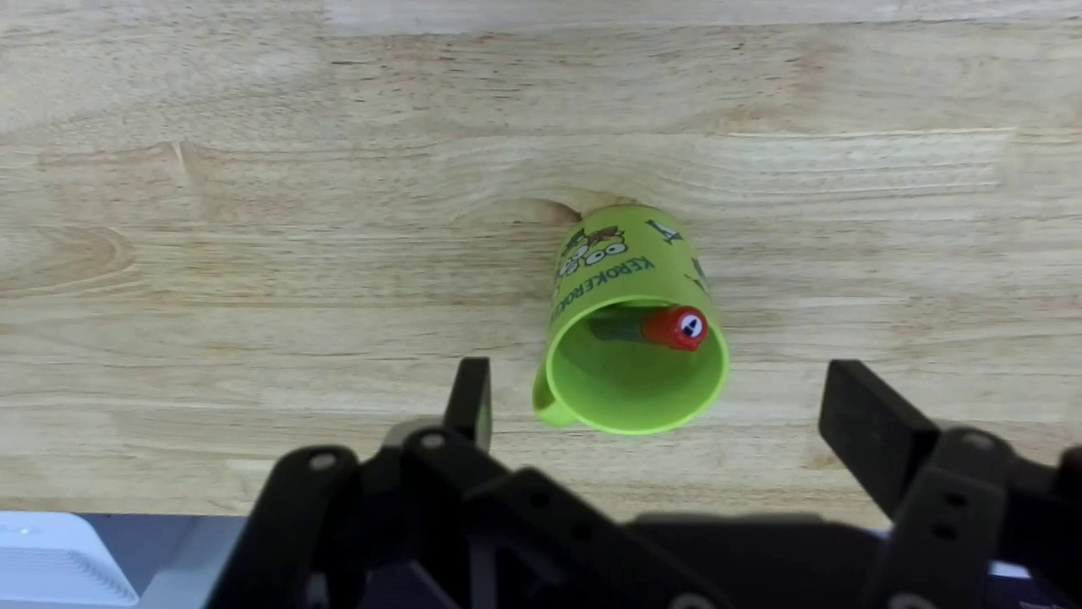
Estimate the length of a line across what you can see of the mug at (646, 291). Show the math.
True size ≈ 12.2 cm
Edges: (620, 433), (661, 211)
Size in pixels = √((661 − 620)² + (433 − 211)²) = 226 px
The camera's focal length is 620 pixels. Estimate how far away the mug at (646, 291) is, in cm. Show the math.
Distance = focal length × true size ÷ size in pixels = 620 × 12.2 ÷ 226 = 33.5 cm
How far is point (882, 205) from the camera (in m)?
0.341
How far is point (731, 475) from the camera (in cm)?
46.9
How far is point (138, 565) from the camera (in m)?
1.006
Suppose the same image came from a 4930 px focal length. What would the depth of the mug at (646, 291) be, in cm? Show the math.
Distance = focal length × true size ÷ size in pixels = 4930 × 12.2 ÷ 226 = 266.1 cm
